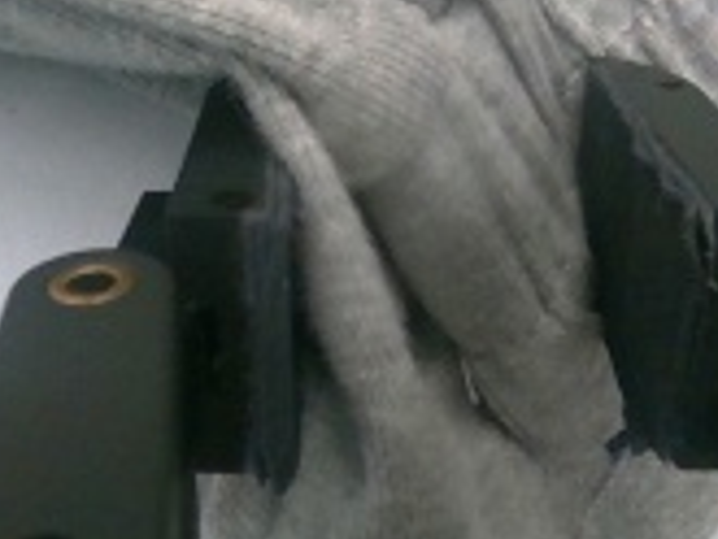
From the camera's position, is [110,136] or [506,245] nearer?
[506,245]

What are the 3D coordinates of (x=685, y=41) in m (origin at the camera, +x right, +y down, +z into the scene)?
(0.032, -0.023, 0.091)

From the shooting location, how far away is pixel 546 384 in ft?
0.292

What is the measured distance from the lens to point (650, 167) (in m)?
0.074

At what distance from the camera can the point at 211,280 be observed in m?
0.068

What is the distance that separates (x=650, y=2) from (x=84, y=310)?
60 millimetres

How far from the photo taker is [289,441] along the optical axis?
7.8cm

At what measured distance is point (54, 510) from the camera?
49mm

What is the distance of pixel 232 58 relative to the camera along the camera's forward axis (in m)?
0.076

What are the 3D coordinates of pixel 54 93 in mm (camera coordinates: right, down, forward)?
(-35, -21, 110)

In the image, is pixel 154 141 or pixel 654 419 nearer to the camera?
pixel 654 419

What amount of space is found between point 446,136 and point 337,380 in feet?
0.075

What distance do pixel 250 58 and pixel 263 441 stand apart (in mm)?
30

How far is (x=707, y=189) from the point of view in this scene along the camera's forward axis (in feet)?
0.219

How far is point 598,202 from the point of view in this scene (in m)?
0.087

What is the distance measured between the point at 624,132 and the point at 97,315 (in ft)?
0.150

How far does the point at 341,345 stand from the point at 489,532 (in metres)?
0.023

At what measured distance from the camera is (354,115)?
7.7 centimetres

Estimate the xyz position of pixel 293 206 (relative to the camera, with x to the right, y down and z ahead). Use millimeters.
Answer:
(-5, -5, 75)
